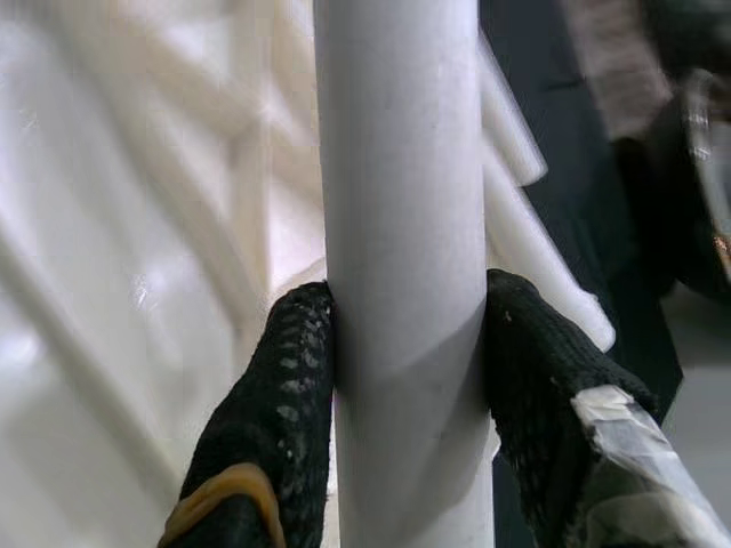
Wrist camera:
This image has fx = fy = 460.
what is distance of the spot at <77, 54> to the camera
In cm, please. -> around 17.6 cm
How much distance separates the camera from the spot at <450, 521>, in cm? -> around 8.5 cm
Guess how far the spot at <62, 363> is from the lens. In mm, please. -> around 165 mm
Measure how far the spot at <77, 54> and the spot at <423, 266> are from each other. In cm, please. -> around 17.6 cm
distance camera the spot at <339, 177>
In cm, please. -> around 8.0 cm
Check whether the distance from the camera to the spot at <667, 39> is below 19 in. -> no
